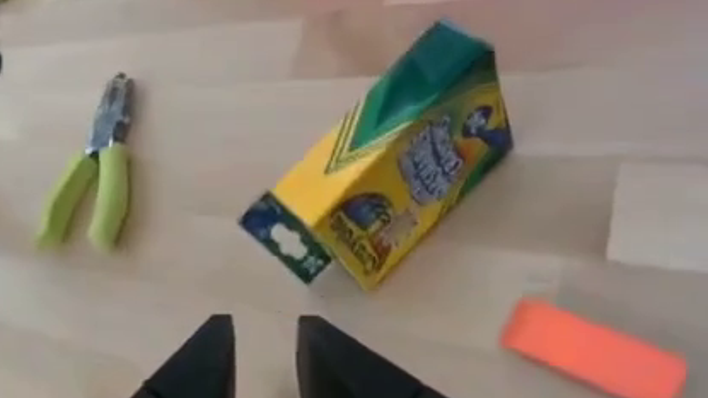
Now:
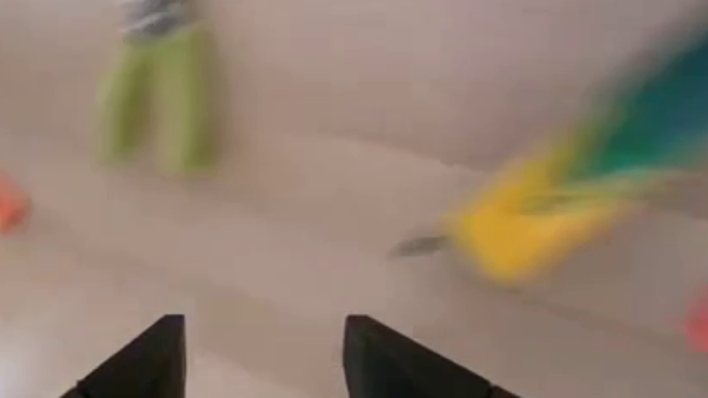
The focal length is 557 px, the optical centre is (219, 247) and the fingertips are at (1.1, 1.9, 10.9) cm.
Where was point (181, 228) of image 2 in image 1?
[89, 309]
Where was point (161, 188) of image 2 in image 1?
[77, 276]
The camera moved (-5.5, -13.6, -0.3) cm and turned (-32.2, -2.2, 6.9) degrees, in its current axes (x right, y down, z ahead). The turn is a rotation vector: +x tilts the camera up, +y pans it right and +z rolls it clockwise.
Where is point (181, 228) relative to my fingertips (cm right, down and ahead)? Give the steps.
In image 1: (89, 309)
Lens distortion: small
Without the rotation = (89, 309) rotated by (32.2, 2.2, -6.9) degrees = (89, -5)
Shift in y = -5 - 228 = -233 px
Pixels from centre = -5 - 247 = -252 px
Depth = (focal length · move down - pixels from centre · move ahead) / shift = (557 · (-13.6) - (-252) · (-0.3)) / (-233) = (-7575.2 - 75.6) / (-233) = -7650.8 / (-233) = 32.8 cm
Right of the camera = (x - centre x) · depth / focal length = (181 - 219) · 32.8 / 557 = -2.2 cm
Down from the camera = (y - centre y) · depth / focal length = (228 - 247) · 32.8 / 557 = -1.1 cm
From the fingertips = (right, down, depth) - fingertips = (-2.2, -1.1, 32.8) - (1.1, 1.9, 10.9) = (-3.3, -3.0, 21.9) cm
Would closing now pinch that exact spot? no
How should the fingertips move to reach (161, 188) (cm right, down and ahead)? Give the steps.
In image 1: (77, 276)
Lens distortion: small
Without the rotation = (77, 276) rotated by (32.2, 2.2, -6.9) degrees = (67, -43)
Shift in y = -43 - 188 = -231 px
Pixels from centre = -43 - 247 = -290 px
Depth = (focal length · move down - pixels from centre · move ahead) / shift = (557 · (-13.6) - (-290) · (-0.3)) / (-231) = (-7575.2 - 87) / (-231) = -7662.2 / (-231) = 33.2 cm
Right of the camera = (x - centre x) · depth / focal length = (161 - 219) · 33.2 / 557 = -3.5 cm
Down from the camera = (y - centre y) · depth / focal length = (188 - 247) · 33.2 / 557 = -3.5 cm
From the fingertips = (right, down, depth) - fingertips = (-3.5, -3.5, 33.2) - (1.1, 1.9, 10.9) = (-4.6, -5.4, 22.3) cm
Would closing now pinch that exact spot? no
